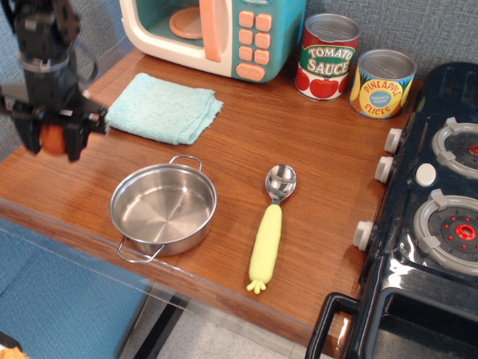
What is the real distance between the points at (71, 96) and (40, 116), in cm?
3.5
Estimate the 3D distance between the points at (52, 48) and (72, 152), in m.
0.112
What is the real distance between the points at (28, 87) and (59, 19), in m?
0.078
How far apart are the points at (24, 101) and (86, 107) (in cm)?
5.4
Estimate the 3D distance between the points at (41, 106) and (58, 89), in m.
0.026
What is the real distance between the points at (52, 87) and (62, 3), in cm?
7.5
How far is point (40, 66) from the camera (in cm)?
37.1
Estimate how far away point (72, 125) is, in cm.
41.7
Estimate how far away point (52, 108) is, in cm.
40.7
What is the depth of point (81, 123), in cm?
42.0
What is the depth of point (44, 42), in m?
0.360
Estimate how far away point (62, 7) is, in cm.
34.6
